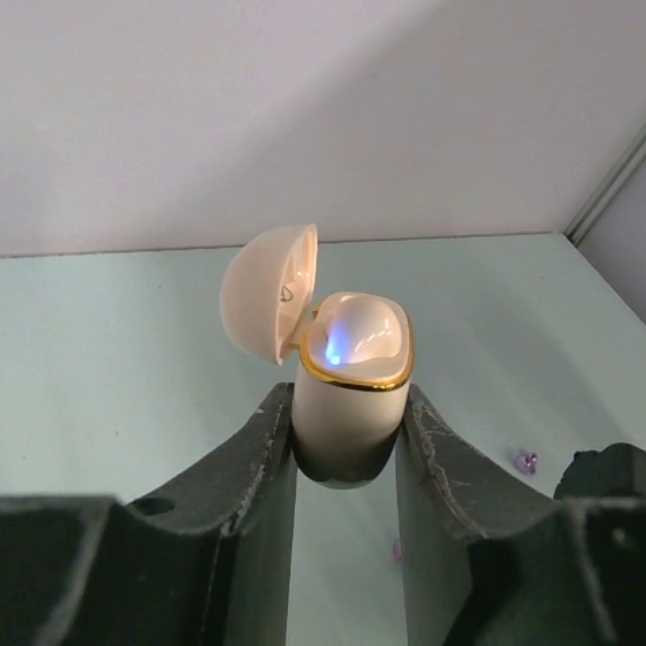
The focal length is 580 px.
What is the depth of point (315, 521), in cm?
50.4
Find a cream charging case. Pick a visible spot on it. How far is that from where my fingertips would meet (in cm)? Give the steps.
Where the fingertips would meet: pixel (351, 398), depth: about 14.9 cm
Cream charging case: pixel (351, 337), depth: about 11.0 cm
Forward = object depth - fingertip depth = 11.0 - 14.9 = -3.9 cm
Right of the fingertips: about 0.0 cm
Down from the fingertips: about -1.6 cm
Total distance = sqrt(forward^2 + right^2 + down^2) = sqrt((-3.9)^2 + 0.0^2 + (-1.6)^2) = 4.2 cm
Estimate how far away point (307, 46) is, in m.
0.564
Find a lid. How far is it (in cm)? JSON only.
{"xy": [268, 279], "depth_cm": 10.8}
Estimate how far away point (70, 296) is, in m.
0.577
